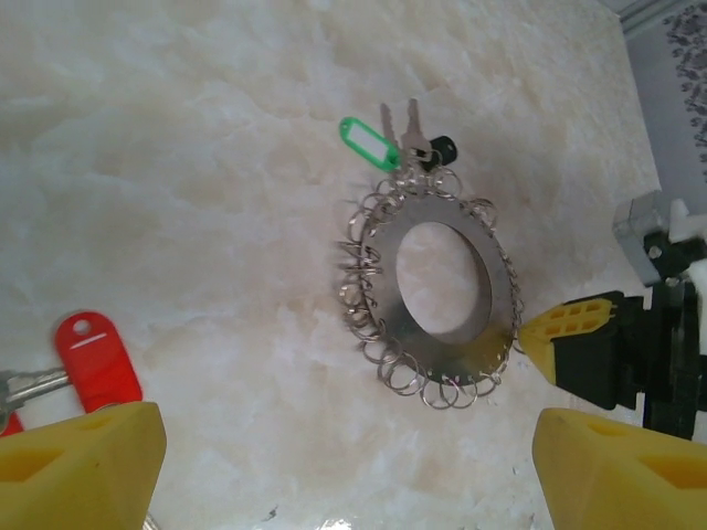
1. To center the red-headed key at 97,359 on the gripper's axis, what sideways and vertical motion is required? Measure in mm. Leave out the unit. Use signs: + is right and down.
(-101, +37)
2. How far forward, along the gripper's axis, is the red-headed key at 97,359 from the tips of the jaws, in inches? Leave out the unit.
2.7
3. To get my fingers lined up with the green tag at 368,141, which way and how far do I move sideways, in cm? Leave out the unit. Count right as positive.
+1.2
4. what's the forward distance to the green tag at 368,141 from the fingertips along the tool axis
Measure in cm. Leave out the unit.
23.2
